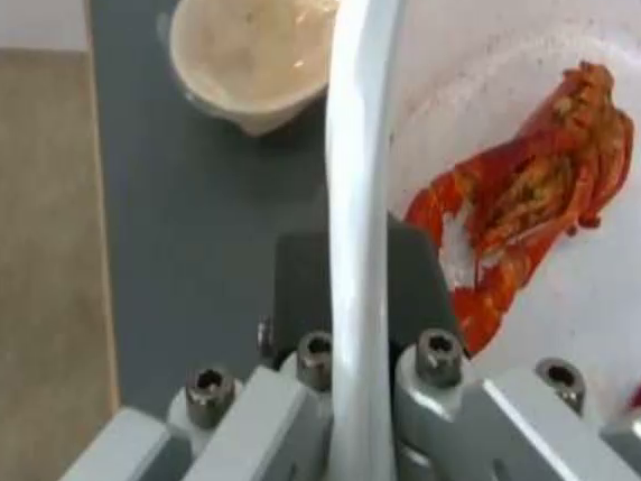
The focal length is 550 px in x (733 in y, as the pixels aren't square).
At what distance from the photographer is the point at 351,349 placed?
97 mm

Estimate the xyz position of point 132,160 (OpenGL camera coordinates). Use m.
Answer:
(-0.167, 0.053, -0.472)

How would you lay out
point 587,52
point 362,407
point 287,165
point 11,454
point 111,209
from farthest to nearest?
point 11,454 → point 287,165 → point 111,209 → point 587,52 → point 362,407

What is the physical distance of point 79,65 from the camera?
1.433 meters

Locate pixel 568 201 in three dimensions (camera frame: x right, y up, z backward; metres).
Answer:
(0.083, 0.010, -0.185)

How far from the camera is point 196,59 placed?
466 millimetres

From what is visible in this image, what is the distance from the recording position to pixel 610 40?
19.0 centimetres

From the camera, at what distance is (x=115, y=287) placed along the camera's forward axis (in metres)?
0.422

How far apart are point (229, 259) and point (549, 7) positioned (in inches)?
12.66

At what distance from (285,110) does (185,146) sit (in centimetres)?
10.8

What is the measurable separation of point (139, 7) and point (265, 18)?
0.426 ft

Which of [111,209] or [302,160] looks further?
[302,160]

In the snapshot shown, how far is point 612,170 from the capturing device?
0.611ft

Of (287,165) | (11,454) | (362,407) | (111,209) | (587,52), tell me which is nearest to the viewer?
(362,407)

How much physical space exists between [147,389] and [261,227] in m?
0.141

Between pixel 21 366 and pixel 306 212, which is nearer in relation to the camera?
pixel 306 212

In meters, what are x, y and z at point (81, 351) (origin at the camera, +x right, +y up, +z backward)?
(-0.506, -0.175, -1.125)

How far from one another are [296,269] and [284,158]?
39.1 centimetres

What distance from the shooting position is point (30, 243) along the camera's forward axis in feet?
3.937

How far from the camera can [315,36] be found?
54.0 centimetres

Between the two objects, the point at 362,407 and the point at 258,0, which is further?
the point at 258,0

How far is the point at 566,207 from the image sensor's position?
18.6 cm

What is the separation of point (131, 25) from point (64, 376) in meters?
0.757
